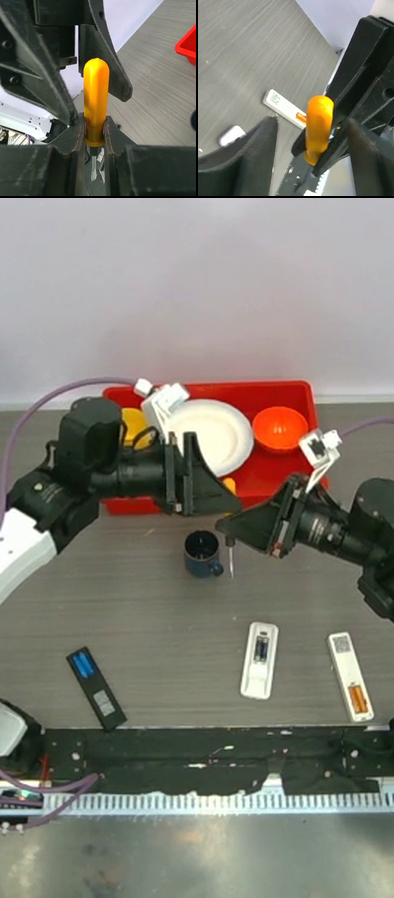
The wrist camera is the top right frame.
Do you know how far the fingertips are from the orange-handled screwdriver at (318, 123) (inches)? Just the number.
Answer: 0.9
